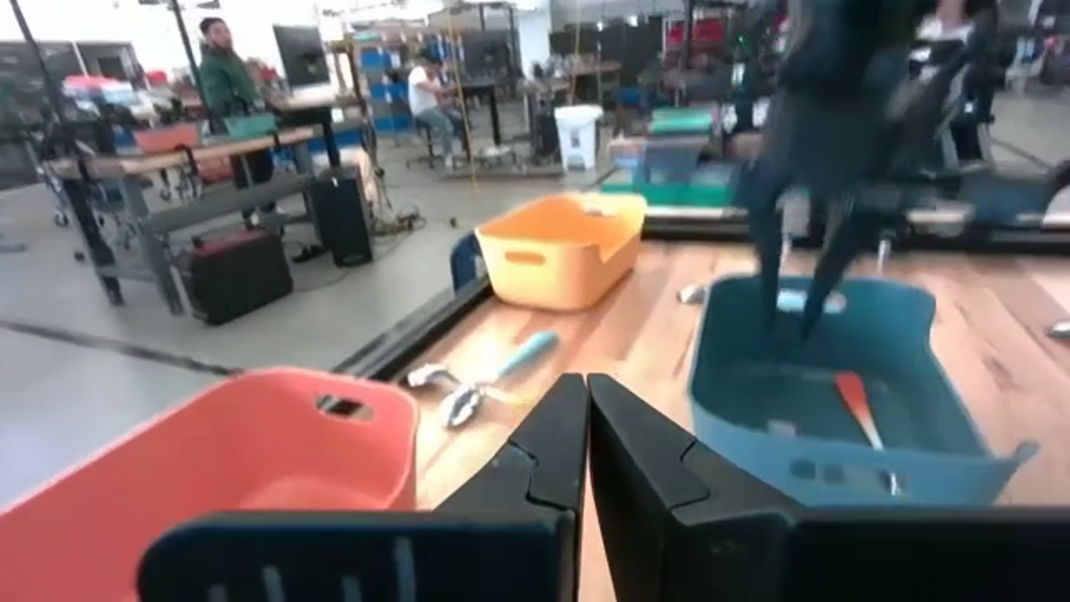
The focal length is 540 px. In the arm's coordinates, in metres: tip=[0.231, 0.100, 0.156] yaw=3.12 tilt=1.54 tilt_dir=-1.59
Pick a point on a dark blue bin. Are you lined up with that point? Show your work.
Dark blue bin: at (774, 420)
Where the gripper would land if lowered straight down: below the image
Error right in the image ≈ 0.136 m
Error up in the image ≈ 0.218 m
Image right, in the arm's axes = (cos(yaw), sin(yaw)) = (cos(3.12), sin(3.12)) = (-1.000, 0.022)
Image up, in the arm's axes = (-sin(yaw), cos(yaw)) = (-0.022, -1.000)
Move = error right * image right + error up * image up = 0.136 * (-1.000, 0.022) + 0.218 * (-0.022, -1.000) = (-0.141, -0.215) m
Goal = tip + move = (0.231, 0.100) + (-0.141, -0.215) = (0.090, -0.115) m
Length of the move = sqrt((-0.141)^2 + (-0.215)^2) = 0.257 m
Lined up (within 0.02 m)? 0.257 >= 0.02, so no
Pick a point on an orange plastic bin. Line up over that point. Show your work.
Orange plastic bin: at (246, 450)
Where the gripper would land if lowered straight down: below the image
Error right in the image ≈ -0.204 m
Error up in the image ≈ 0.183 m
Image right, in the arm's axes = (cos(yaw), sin(yaw)) = (cos(3.12), sin(3.12)) = (-1.000, 0.022)
Image up, in the arm's axes = (-sin(yaw), cos(yaw)) = (-0.022, -1.000)
Move = error right * image right + error up * image up = -0.204 * (-1.000, 0.022) + 0.183 * (-0.022, -1.000) = (0.200, -0.187) m
Goal = tip + move = (0.231, 0.100) + (0.200, -0.187) = (0.431, -0.087) m
Length of the move = sqrt(0.200^2 + (-0.187)^2) = 0.274 m
Lined up to begin with (within 0.02 m)? 0.274 >= 0.02, so no
